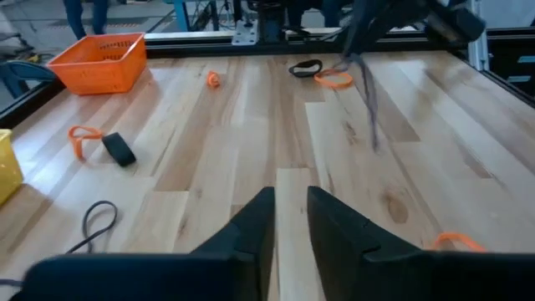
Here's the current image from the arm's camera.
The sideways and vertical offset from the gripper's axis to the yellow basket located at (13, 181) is 27.2 centimetres left and 6.5 centimetres down.
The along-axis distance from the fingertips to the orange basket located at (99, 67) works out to 32.7 centimetres.
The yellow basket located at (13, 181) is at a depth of 27.4 centimetres.
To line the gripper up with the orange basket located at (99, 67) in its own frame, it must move 3.8 centimetres up.
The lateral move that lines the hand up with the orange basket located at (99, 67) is 26.9 centimetres left.
